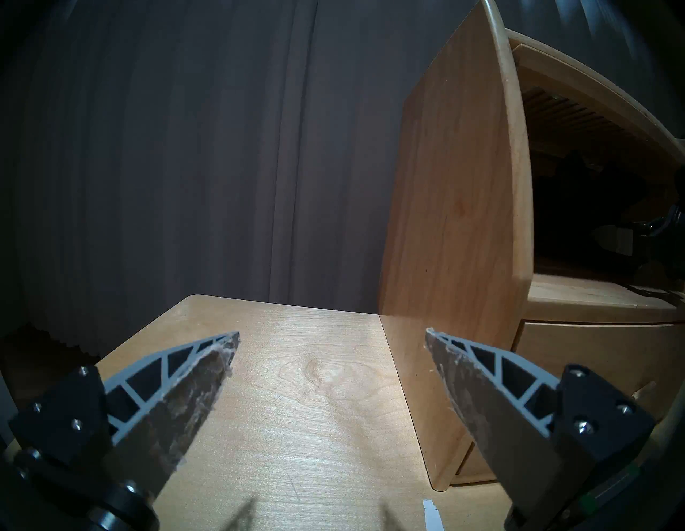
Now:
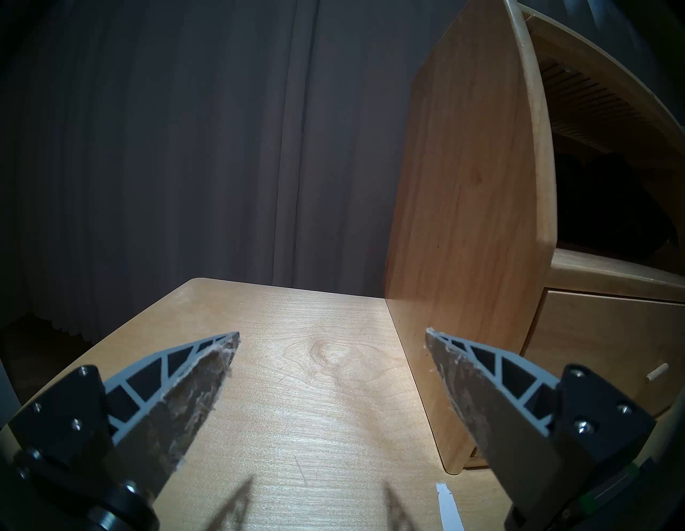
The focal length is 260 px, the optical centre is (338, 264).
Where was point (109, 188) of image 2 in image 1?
[107, 201]
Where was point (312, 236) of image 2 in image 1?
[309, 250]
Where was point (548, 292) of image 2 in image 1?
[525, 324]
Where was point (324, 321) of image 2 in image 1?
[319, 338]
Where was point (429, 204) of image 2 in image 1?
[418, 227]
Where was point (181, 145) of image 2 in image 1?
[179, 160]
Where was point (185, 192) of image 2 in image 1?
[183, 206]
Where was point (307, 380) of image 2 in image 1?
[300, 399]
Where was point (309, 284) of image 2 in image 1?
[305, 297]
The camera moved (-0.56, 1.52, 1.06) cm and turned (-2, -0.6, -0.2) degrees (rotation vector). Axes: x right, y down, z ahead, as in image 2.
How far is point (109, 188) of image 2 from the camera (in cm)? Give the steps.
Same point in image 1: (107, 201)
Lens distortion: too large to triangulate
Estimated depth ≈ 92.9 cm
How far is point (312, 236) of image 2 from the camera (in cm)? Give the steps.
Same point in image 1: (309, 250)
Lens distortion: small
Corrected for the turn = (309, 250) rotated by (2, 0.6, 0.2) degrees = (312, 241)
Shift in y = 241 − 236 = 5 px, too small to triangulate
Estimated depth ≈ 98.7 cm
